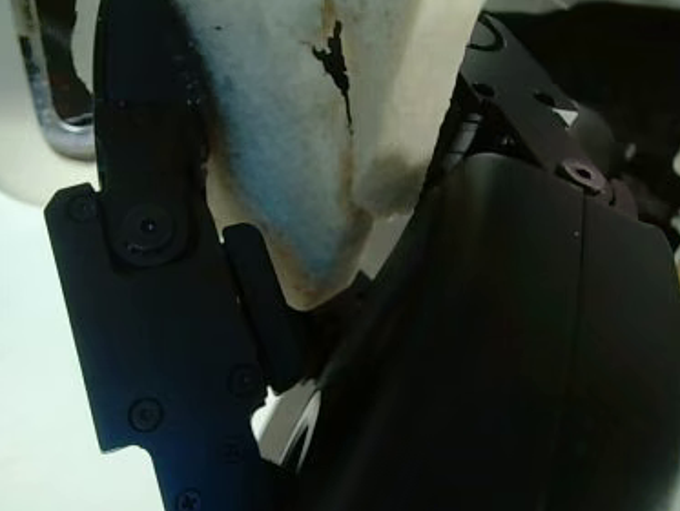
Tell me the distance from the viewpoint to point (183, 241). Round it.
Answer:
The distance between the lens and point (183, 241) is 8 cm.
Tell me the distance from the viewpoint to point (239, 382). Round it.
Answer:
The distance between the lens and point (239, 382) is 7 cm.
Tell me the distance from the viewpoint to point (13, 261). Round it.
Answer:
The distance between the lens and point (13, 261) is 37 cm.
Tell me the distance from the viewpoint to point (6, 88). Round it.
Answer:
The distance between the lens and point (6, 88) is 17 cm.
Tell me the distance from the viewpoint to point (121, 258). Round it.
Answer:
The distance between the lens and point (121, 258) is 7 cm.
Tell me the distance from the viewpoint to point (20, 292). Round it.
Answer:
The distance between the lens and point (20, 292) is 38 cm.
